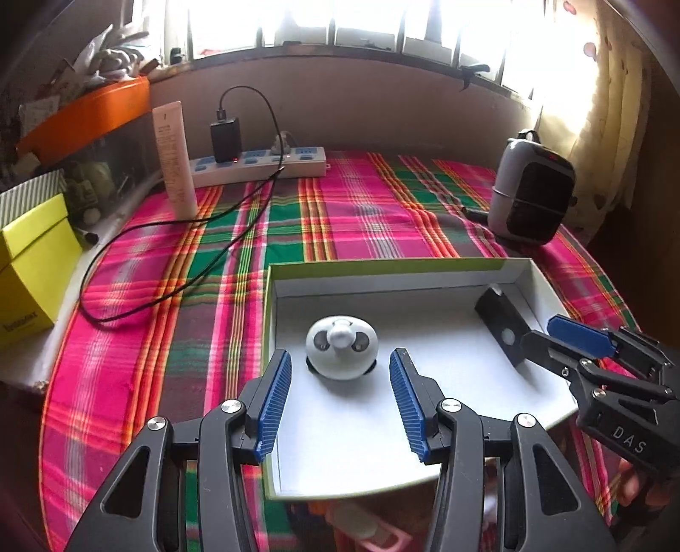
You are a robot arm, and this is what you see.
When the white rounded gadget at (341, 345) is pulled away from the white bottle at (168, 123), which side of the white rounded gadget goes last, right or left?
Answer: left
As the camera sees it, on which side, right or left, is the white bottle at (168, 123) free to be touched without a sideways swipe also catching the white rounded gadget?
Answer: left
If this photo were rotated 180 degrees, which would then sit nearer the top edge, the white rounded gadget or the white bottle at (168, 123)?
Answer: the white rounded gadget
